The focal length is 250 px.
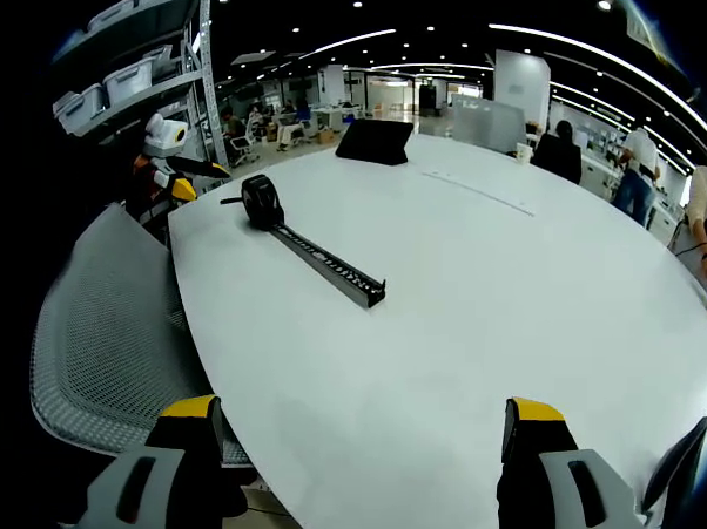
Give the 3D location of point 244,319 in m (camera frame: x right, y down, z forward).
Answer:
(-0.112, 0.056, 0.235)

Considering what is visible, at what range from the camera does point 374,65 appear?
179.11 inches

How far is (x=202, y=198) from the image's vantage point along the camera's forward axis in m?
0.620

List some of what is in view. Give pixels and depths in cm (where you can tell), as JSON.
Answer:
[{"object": "mesh chair", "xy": [101, 344]}, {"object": "tape measure", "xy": [261, 199], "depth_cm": 37.9}]

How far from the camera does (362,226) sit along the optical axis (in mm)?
348

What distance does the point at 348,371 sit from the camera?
0.187 meters

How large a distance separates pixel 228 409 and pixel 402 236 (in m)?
0.281

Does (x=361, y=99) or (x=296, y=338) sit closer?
(x=296, y=338)

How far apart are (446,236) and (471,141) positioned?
96.8 centimetres

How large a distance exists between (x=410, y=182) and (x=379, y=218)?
159mm

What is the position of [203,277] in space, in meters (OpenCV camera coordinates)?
(-0.204, 0.015, 0.295)

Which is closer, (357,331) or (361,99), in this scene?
(357,331)

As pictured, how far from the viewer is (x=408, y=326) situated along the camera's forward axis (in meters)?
0.216

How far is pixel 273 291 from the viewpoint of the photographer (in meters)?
0.264

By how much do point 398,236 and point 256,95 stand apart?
6.060 meters

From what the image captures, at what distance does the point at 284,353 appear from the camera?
20.3 cm

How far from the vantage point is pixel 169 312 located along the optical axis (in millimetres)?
275

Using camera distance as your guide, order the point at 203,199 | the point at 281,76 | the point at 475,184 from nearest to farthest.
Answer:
the point at 475,184 → the point at 203,199 → the point at 281,76
